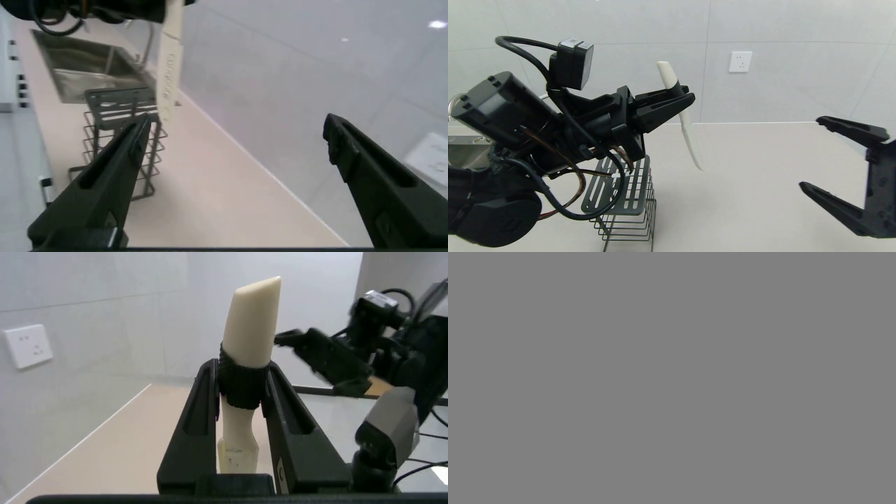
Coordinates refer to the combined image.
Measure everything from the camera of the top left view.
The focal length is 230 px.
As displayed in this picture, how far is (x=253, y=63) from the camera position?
815 millimetres

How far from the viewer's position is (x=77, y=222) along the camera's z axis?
61 millimetres

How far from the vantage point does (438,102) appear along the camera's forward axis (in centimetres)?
48.3

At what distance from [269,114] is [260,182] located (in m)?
0.273

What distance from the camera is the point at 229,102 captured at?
918 mm

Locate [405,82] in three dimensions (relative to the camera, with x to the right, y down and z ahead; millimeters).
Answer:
(423, -99, 519)

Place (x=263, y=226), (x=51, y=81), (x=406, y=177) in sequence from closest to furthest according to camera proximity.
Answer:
1. (x=406, y=177)
2. (x=263, y=226)
3. (x=51, y=81)

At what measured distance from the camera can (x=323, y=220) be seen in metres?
0.594

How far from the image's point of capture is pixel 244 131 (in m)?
0.849

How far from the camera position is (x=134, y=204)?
1.468 ft

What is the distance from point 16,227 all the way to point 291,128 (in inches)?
49.68

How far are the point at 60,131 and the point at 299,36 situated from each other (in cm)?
70.3

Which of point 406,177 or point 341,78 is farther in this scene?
point 341,78

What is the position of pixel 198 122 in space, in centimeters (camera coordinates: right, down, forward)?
(-7.8, -1.0, 75.9)

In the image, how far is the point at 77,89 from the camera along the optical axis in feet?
2.357

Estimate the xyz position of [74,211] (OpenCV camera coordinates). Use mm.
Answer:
(-42, 25, 64)

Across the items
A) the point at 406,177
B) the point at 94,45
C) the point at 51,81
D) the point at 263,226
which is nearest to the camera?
the point at 406,177

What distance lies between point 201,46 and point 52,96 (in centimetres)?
59.7

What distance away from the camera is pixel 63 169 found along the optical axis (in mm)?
470

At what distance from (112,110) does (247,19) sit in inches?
25.34

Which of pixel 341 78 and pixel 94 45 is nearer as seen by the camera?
pixel 341 78

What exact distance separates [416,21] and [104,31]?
1.332 m
